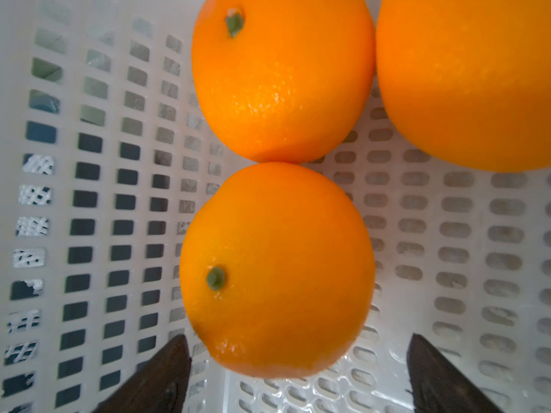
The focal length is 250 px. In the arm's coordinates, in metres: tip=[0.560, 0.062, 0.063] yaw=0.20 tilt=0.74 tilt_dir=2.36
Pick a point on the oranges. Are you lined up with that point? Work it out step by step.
Oranges: pixel (276, 268)
Spot straight below the gripper: (296, 346)
Offset right in the picture ≈ 0.007 m, ignoring height (the point only appears left of the landing spot because of the viewpoint)
Offset up in the picture ≈ 0.030 m
Picture right, in the arm's axes = (cos(yaw), sin(yaw)) = (cos(0.20), sin(0.20)) = (0.980, 0.199)
Picture up, in the arm's axes = (-sin(yaw), cos(yaw)) = (-0.199, 0.980)
Move = offset right * picture right + offset up * picture up = 0.007 * (0.980, 0.199) + 0.030 * (-0.199, 0.980) = (0.001, 0.031) m
New position = tip + move = (0.560, 0.062) + (0.001, 0.031) = (0.561, 0.093) m
Distance to move = sqrt(0.001^2 + 0.031^2) = 0.031 m
Lined up (within 0.02 m)? 0.031 >= 0.02, so no
